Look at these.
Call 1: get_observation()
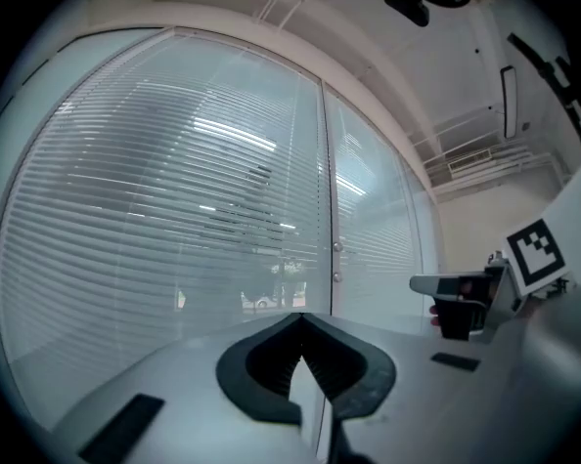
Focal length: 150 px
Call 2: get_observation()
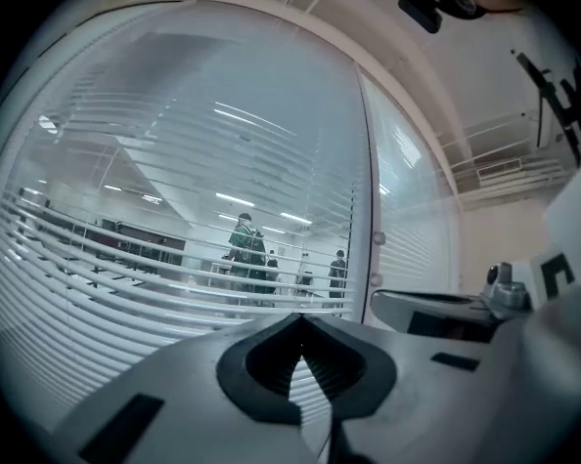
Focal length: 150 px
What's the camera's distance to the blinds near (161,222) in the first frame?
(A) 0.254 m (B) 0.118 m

A

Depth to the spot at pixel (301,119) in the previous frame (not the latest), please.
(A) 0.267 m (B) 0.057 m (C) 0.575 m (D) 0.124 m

C

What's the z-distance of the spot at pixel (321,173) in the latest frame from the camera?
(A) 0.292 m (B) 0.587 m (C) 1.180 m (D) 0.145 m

A

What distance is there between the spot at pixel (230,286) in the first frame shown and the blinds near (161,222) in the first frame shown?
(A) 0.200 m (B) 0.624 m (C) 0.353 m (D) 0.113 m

A

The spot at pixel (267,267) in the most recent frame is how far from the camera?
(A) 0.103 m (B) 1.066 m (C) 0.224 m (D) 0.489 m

C

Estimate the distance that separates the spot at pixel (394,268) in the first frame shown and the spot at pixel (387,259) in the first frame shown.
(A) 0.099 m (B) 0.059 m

A

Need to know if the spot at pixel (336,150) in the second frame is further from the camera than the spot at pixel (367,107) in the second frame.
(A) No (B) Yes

A

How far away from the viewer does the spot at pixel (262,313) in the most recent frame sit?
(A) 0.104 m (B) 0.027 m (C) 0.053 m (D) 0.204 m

D

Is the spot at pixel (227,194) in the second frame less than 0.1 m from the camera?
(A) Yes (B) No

B

